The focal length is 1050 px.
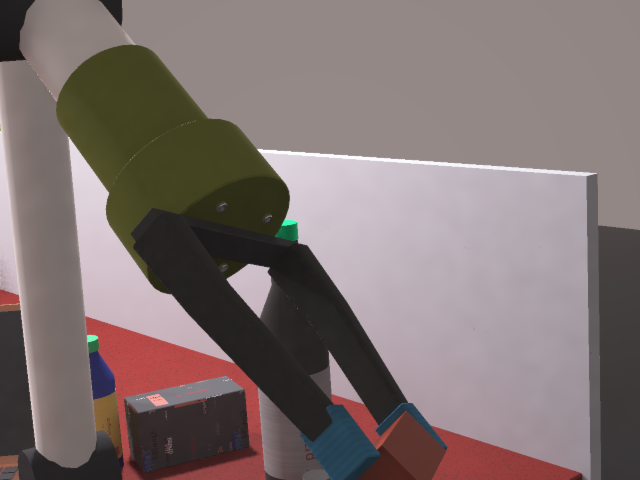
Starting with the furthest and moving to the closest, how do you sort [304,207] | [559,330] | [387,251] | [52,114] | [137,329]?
[137,329], [304,207], [387,251], [559,330], [52,114]

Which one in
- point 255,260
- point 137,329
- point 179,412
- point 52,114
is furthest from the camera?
point 137,329

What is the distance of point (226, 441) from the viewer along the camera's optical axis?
49.52 inches

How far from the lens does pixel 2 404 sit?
125.8cm

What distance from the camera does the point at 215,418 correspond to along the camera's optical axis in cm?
124.7

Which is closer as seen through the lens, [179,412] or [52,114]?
[52,114]

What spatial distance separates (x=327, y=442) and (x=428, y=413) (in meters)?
0.95

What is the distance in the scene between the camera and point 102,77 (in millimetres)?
458

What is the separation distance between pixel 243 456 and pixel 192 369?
0.35m

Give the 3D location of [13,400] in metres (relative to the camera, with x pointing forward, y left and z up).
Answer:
(1.259, 0.366, -0.192)

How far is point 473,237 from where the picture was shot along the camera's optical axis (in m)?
1.20

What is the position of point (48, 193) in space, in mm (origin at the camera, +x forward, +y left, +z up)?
(742, 191, 33)

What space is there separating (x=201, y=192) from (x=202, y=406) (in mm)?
853

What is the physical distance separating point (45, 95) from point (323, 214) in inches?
26.94

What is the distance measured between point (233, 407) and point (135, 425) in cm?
11.7

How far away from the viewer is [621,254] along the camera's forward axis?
4944mm

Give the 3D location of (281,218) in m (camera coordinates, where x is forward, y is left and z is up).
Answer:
(0.466, 0.017, 0.010)

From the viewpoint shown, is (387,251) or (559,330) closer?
(559,330)

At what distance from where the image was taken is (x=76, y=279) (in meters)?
0.77

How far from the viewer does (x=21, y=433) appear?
1249mm

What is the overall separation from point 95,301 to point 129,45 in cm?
146.0

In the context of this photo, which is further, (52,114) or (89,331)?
(89,331)

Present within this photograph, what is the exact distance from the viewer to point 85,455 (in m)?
0.80
